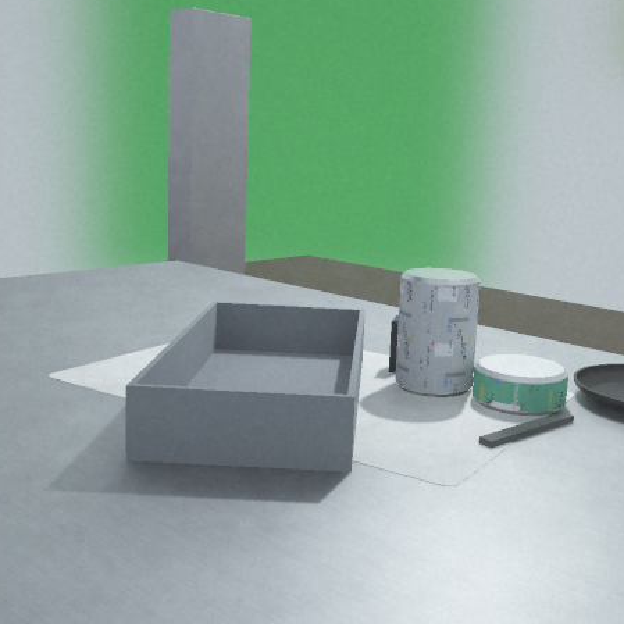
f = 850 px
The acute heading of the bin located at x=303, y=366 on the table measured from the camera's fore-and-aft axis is 4 deg.
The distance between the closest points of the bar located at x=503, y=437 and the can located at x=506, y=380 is 0.8 cm.
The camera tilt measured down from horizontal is 12 deg.
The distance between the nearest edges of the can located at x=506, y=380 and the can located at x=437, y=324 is 0.4 cm.
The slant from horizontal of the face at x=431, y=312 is 90 deg.
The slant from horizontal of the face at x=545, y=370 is 1 deg.
